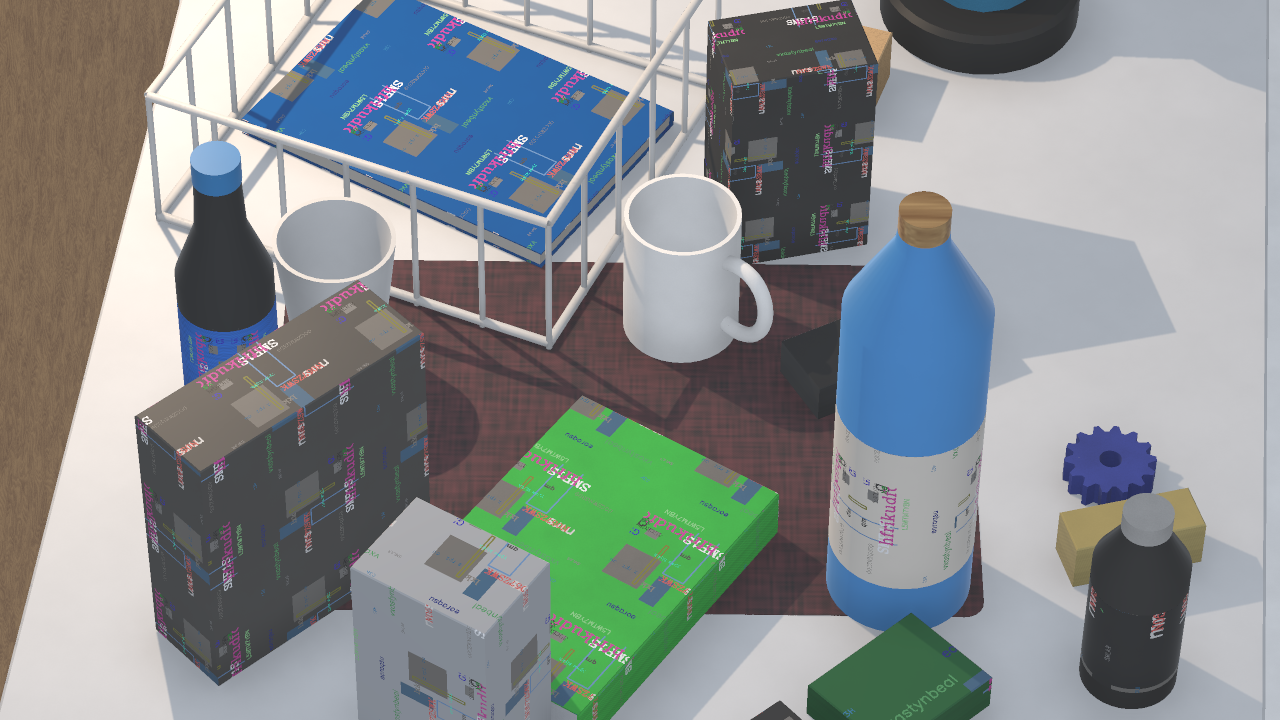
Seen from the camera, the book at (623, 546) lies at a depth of 9.1 feet.
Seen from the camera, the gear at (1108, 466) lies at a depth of 9.4 feet.
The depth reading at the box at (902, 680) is 8.9 feet.
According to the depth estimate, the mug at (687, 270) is 9.4 feet from the camera.
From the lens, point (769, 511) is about 9.2 feet away.
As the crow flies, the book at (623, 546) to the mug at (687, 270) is 0.7 feet.
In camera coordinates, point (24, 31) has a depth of 9.9 feet.
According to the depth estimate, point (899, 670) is 8.9 feet from the camera.
